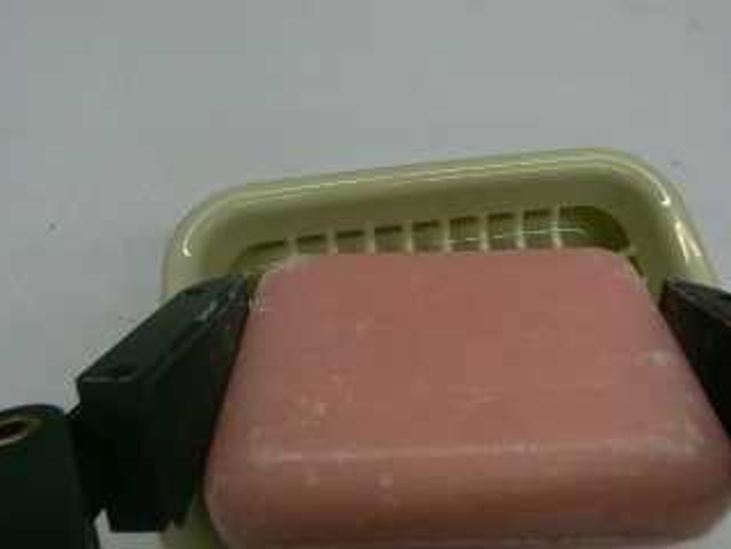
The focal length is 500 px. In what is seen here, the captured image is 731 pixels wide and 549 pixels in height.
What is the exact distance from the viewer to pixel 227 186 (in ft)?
0.52

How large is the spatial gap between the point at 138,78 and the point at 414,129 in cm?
9.9

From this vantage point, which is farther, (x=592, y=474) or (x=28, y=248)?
(x=28, y=248)

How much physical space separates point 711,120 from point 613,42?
0.151ft

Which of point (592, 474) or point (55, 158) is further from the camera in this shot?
point (55, 158)

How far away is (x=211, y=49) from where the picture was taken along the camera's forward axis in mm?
184

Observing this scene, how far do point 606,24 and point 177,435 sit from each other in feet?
0.66

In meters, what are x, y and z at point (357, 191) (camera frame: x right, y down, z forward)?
(-0.002, -0.020, 0.118)

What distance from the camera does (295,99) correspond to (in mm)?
172

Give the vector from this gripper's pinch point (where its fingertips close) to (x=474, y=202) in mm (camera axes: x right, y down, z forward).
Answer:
(9, -26, 10)

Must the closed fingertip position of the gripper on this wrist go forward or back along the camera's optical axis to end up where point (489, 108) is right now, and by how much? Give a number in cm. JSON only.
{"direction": "forward", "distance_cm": 5.5}

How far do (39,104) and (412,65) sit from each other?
0.13 m

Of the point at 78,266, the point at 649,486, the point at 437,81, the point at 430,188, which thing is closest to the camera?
the point at 649,486

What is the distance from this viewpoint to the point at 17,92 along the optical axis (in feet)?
0.58

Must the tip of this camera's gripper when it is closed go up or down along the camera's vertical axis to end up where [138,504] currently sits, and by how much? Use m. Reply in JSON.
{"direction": "down", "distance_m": 0.022}

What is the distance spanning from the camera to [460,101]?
0.554 feet

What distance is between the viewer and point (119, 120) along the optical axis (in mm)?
172

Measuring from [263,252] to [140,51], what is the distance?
109 mm

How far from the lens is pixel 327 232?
0.410 ft

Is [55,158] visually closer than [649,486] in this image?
No

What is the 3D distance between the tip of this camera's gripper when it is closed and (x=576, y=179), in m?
0.05

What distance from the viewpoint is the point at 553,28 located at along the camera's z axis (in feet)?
0.60

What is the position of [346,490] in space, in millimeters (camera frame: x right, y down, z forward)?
(-2, 26, 60)

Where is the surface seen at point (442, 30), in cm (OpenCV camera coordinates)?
(2.9, -9.1, 18.3)

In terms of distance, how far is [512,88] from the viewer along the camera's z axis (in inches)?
6.71

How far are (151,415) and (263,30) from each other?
0.538 feet

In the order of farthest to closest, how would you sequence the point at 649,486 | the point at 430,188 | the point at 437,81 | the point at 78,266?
1. the point at 437,81
2. the point at 78,266
3. the point at 430,188
4. the point at 649,486
